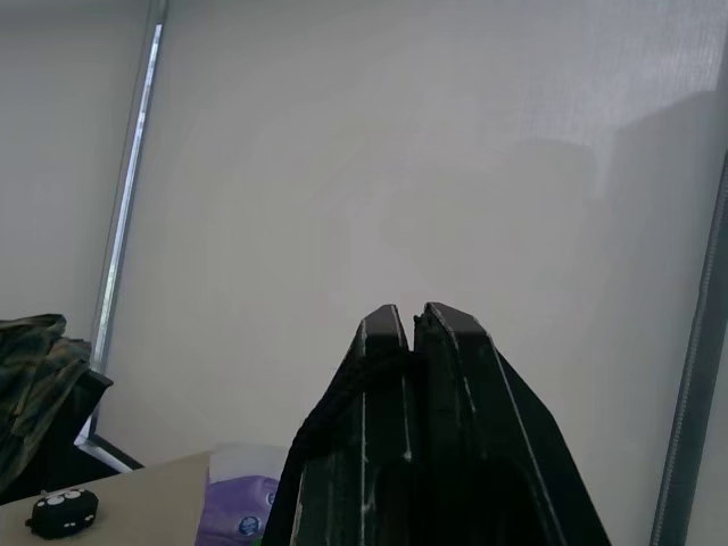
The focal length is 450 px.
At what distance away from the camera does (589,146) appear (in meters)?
0.582

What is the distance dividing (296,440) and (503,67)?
0.695 m

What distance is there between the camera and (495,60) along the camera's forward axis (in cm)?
65.1

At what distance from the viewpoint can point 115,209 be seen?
107.1 cm

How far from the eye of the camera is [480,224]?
65.4 centimetres

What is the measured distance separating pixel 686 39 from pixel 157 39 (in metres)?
1.036

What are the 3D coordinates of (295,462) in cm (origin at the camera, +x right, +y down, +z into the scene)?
(-0.9, 2.7, 6.3)

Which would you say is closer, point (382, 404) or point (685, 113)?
point (382, 404)

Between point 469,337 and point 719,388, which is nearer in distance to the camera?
point 469,337

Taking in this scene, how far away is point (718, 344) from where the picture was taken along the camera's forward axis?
1.596 feet

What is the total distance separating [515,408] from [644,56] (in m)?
0.662

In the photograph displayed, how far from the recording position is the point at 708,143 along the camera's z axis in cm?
51.4

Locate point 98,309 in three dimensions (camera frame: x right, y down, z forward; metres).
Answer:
(-0.641, 0.092, 1.088)

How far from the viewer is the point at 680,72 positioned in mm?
533

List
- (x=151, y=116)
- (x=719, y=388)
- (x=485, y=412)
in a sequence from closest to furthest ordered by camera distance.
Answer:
(x=485, y=412) < (x=719, y=388) < (x=151, y=116)

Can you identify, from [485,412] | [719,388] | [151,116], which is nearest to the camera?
[485,412]

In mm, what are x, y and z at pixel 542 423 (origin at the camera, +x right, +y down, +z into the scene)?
(26, 22, 64)

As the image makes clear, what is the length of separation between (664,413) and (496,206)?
1.084 ft

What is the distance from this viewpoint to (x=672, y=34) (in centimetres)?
54.0

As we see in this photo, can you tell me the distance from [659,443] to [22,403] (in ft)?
3.275

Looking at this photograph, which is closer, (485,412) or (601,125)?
(485,412)

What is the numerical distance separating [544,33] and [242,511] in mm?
722

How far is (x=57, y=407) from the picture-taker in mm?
803
